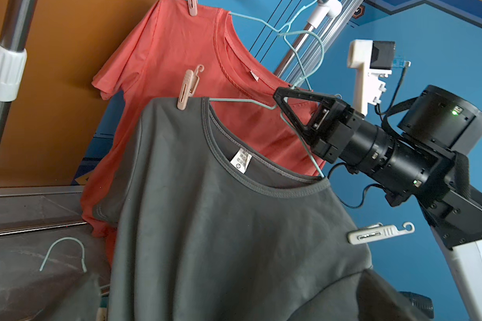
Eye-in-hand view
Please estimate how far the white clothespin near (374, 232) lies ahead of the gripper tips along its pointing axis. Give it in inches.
7.0in in the pointing direction.
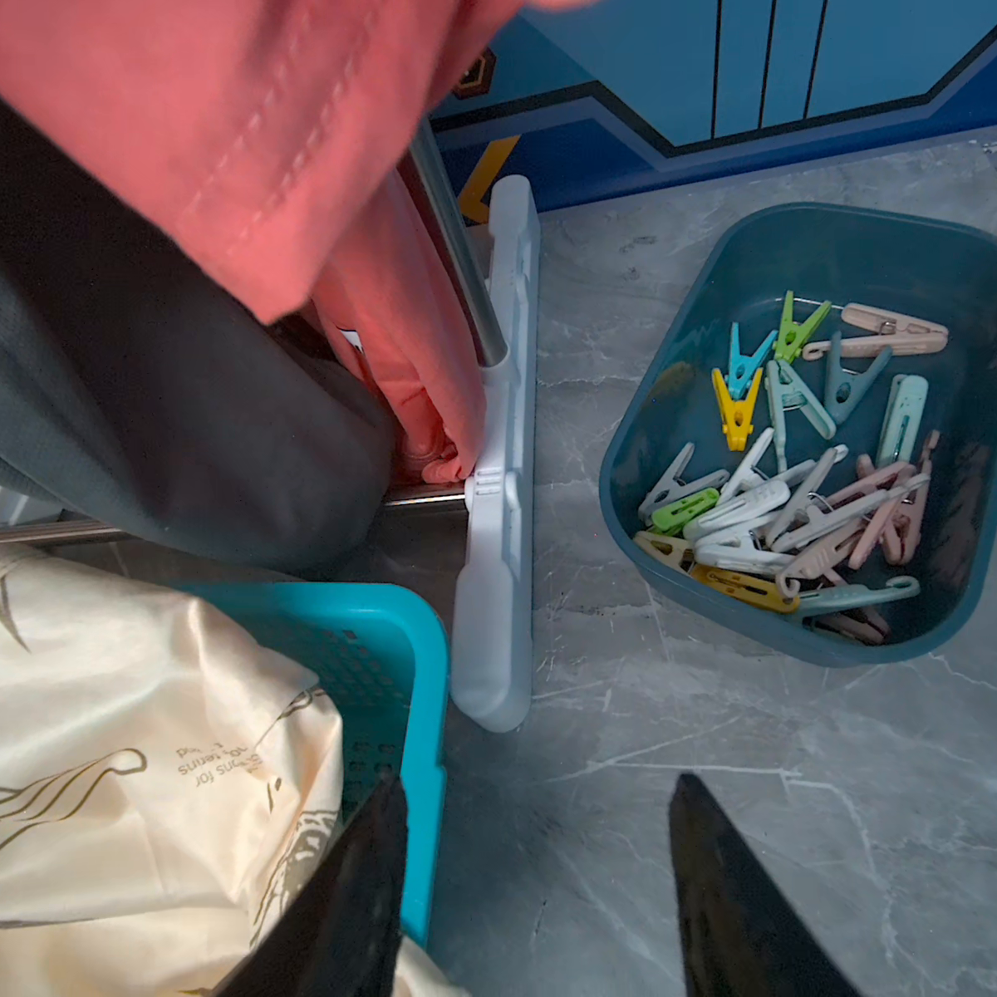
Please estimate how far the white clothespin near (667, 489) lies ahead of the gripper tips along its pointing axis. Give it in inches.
9.1in in the pointing direction.
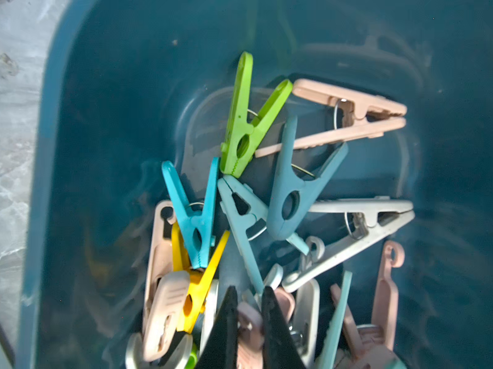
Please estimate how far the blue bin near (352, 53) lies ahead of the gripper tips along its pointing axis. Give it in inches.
2.1in in the pointing direction.
